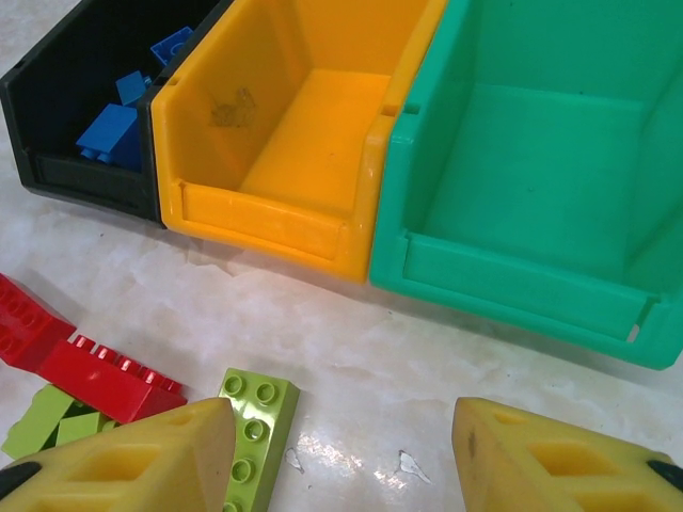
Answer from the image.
Q: To push the green bin @ (534, 160) off the nearer of the photo's left and right edges, which side of it do I poke, left or right?
A: Left
Q: If arms enter from the left and right edges of the photo and the nearer arm always does the grasp, should the left arm take the green bin @ (534, 160)?
A: No
Q: A person facing toward the camera: which side of the red brick @ (100, 372) is the lime brick @ (257, 432) on for them, right or left?
A: Left
